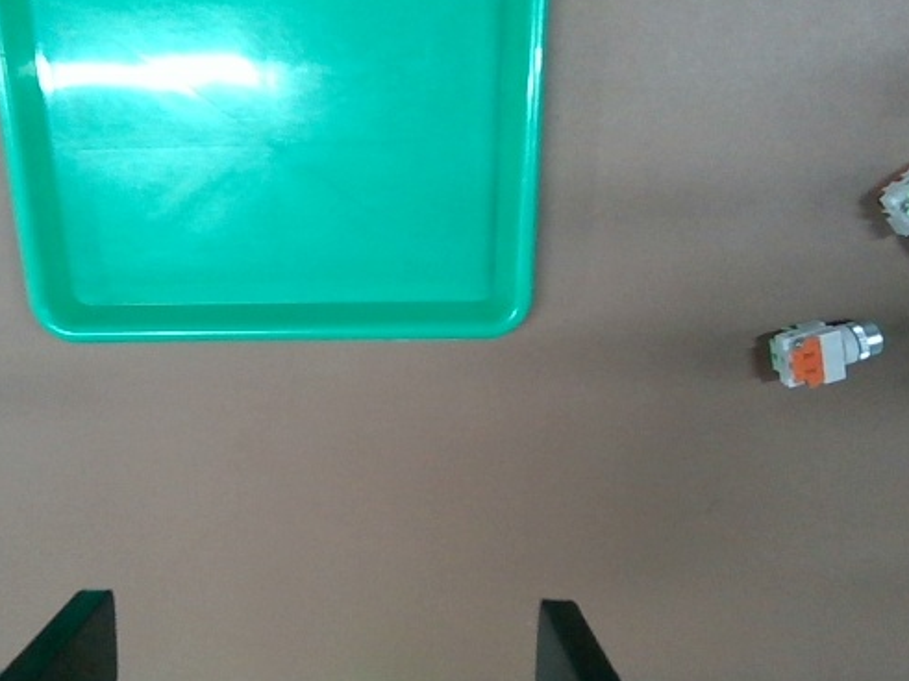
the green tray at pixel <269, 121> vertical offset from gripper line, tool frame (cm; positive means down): -19.6
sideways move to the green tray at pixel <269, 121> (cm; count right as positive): -5.7
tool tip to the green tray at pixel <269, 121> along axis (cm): 31.8
